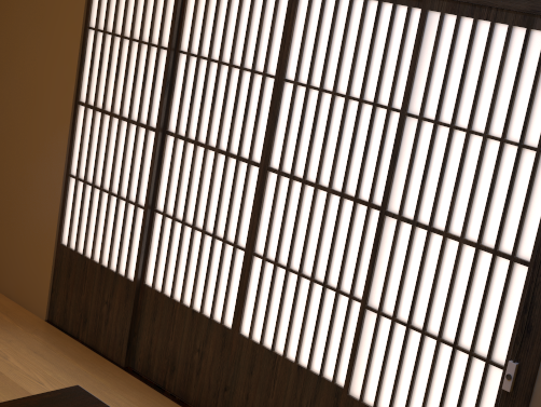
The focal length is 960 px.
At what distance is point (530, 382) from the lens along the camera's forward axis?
10.5ft

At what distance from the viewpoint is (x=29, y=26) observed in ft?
16.8

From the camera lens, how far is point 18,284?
5.31 m

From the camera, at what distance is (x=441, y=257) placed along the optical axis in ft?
11.3

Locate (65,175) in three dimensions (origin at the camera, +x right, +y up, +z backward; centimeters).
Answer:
(-106, 14, -498)

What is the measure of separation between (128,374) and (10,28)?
2006 millimetres

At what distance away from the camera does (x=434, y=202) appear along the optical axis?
3443 millimetres

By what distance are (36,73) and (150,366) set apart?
5.50ft

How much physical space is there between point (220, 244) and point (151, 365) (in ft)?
6.59

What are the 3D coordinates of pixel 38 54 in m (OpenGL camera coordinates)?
(-1.22, 0.78, -5.07)

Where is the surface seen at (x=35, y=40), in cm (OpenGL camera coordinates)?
(-124, 86, -509)

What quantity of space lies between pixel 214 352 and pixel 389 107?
144cm

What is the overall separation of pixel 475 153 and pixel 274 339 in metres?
1.79

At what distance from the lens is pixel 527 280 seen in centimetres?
320

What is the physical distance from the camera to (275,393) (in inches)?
160

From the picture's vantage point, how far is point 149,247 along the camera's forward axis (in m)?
4.60

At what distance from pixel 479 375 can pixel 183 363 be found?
1.64 metres

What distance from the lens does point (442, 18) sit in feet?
11.1
